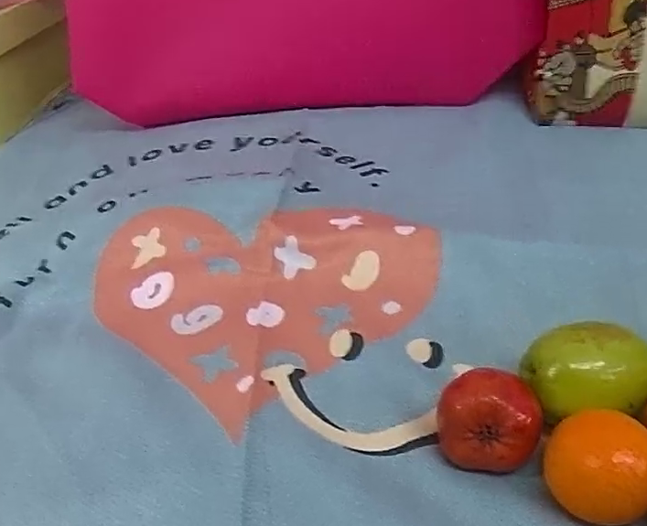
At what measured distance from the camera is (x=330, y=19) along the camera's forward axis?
0.40 m

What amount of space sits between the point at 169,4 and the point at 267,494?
309 millimetres

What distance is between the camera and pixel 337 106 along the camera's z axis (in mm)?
425

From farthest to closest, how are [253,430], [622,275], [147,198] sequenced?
[147,198] → [622,275] → [253,430]

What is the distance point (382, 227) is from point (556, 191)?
0.10 m

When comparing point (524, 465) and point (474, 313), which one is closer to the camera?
point (524, 465)

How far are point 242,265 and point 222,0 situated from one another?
192 millimetres

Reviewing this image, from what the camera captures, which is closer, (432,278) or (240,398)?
(240,398)

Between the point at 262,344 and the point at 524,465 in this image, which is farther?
the point at 262,344

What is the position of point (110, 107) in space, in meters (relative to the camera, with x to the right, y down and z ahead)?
(-0.138, -0.102, 0.413)

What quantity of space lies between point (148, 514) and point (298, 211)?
15.5cm

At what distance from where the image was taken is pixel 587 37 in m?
0.36

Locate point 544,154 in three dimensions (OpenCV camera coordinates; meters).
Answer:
(0.121, -0.064, 0.368)

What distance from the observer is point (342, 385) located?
0.23 meters

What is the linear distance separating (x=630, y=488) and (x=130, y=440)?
160 mm

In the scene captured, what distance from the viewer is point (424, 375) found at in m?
0.23

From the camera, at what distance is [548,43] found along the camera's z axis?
37.4cm

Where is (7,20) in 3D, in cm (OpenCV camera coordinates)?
(-23.1, -18.0, 43.0)

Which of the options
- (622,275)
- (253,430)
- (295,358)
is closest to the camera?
(253,430)

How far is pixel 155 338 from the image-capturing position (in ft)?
0.86

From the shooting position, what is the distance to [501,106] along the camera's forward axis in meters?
0.42

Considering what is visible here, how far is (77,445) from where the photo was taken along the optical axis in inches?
8.65

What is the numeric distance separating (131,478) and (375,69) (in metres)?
0.29
